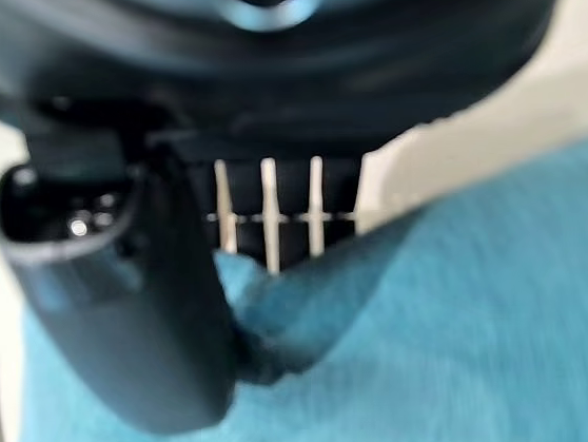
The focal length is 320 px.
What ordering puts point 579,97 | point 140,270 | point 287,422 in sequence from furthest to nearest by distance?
point 579,97 → point 287,422 → point 140,270

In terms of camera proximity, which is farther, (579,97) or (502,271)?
(579,97)

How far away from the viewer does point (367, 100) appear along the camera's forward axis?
0.199 feet

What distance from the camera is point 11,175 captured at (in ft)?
0.202

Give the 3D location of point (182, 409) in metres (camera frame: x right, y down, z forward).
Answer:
(-0.028, 0.048, 0.081)

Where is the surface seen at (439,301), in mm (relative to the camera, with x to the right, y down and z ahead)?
(54, 30, 120)

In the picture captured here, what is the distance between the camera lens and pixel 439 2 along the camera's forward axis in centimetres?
4.4

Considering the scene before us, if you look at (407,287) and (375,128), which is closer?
(375,128)

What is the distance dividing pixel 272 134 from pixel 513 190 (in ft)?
0.247

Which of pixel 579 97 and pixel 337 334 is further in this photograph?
pixel 579 97

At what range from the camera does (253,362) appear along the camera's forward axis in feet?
0.304

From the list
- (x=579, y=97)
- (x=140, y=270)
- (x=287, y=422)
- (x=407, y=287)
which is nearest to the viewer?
(x=140, y=270)

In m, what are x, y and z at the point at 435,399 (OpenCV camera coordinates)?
(0.051, 0.064, 0.117)

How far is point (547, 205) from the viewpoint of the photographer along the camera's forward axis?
90 millimetres

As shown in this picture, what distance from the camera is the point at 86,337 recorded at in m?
0.062

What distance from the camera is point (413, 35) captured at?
0.049 m

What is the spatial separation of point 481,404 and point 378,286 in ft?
0.188

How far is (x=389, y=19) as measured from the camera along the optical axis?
46 mm

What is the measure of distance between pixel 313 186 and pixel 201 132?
5.4 centimetres

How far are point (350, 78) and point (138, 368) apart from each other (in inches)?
2.89

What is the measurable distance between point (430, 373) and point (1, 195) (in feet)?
0.448

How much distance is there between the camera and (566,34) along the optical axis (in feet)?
0.685

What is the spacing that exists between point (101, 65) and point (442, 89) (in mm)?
58
